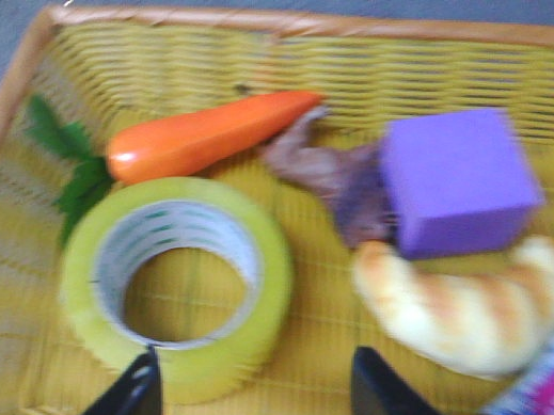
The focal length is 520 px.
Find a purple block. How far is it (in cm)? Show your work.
Position in the image: (456, 178)
Edges: (451, 113), (472, 252)
Size in pixels = sqrt((472 - 451)^2 + (252 - 113)^2) = 141 px
Actual size: about 7.8 cm
Depth = focal length * actual size / size in pixels = 520 * 7.8 / 141 = 28.8 cm
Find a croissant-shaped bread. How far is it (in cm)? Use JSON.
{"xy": [467, 304], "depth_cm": 25.9}
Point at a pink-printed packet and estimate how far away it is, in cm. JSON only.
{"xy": [545, 412], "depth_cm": 22.5}
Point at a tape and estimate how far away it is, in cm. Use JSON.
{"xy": [177, 284], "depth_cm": 31.0}
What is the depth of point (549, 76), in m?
0.32
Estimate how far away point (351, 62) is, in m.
0.33
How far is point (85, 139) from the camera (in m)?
0.33
